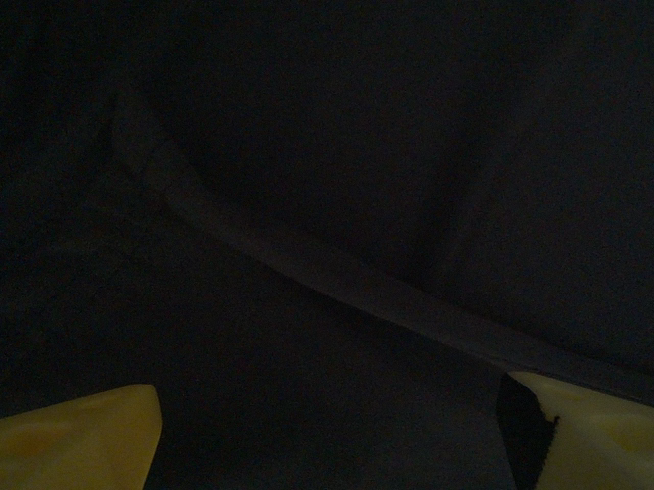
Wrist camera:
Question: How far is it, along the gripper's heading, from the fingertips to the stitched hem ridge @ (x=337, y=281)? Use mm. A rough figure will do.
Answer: 43 millimeters

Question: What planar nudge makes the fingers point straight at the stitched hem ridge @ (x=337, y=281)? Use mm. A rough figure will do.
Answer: Right by 3 millimeters / up by 5 millimeters

